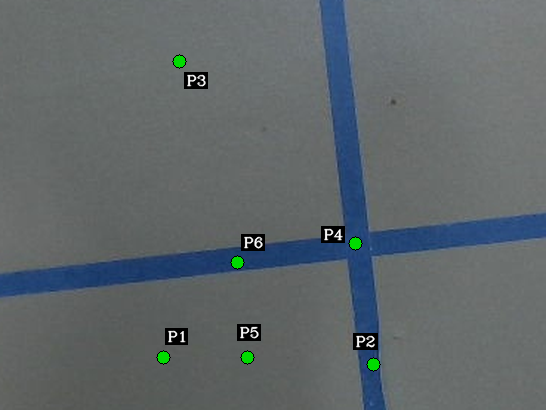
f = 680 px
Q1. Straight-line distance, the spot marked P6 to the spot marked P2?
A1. 7.0 cm.

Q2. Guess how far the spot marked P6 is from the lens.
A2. 28.7 cm.

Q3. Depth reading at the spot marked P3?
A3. 28.6 cm.

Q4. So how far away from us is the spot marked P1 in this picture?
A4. 29.0 cm.

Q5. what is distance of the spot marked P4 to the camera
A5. 28.4 cm.

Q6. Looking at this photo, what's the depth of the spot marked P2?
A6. 28.5 cm.

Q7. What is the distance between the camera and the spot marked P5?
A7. 28.8 cm.

